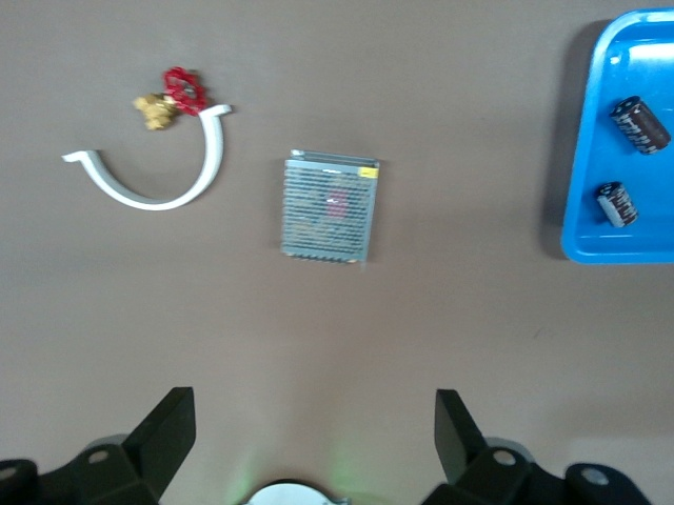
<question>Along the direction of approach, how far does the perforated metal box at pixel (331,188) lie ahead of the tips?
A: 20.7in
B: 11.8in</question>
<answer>B</answer>
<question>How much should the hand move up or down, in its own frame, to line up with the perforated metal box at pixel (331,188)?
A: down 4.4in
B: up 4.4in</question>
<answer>B</answer>
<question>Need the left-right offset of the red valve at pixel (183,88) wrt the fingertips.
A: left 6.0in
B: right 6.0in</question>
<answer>A</answer>
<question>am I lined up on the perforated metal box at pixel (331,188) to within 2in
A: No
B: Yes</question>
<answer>A</answer>
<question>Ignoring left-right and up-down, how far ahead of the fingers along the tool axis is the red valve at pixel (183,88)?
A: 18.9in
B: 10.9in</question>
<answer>B</answer>
